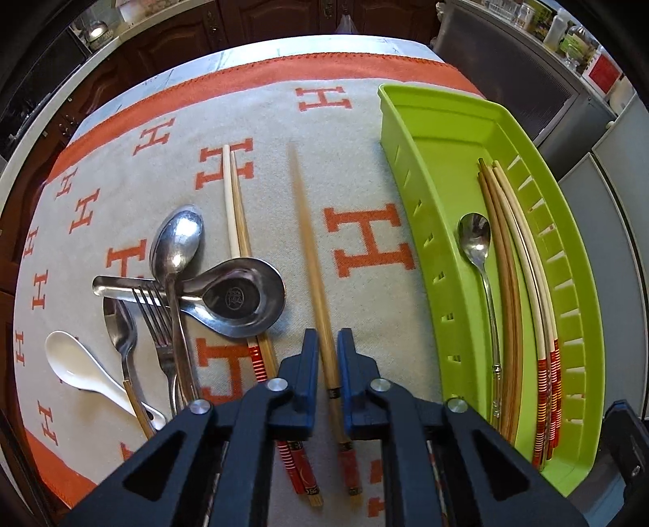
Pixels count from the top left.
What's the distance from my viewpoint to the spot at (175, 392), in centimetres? Roughly 11.7 cm
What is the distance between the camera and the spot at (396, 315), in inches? Roughly 5.2 in
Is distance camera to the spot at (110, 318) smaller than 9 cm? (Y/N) N
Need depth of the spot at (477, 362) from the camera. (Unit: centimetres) Roughly 8.5 cm
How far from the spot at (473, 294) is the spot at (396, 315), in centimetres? Roughly 5.2 cm
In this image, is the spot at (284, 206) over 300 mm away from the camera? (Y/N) N
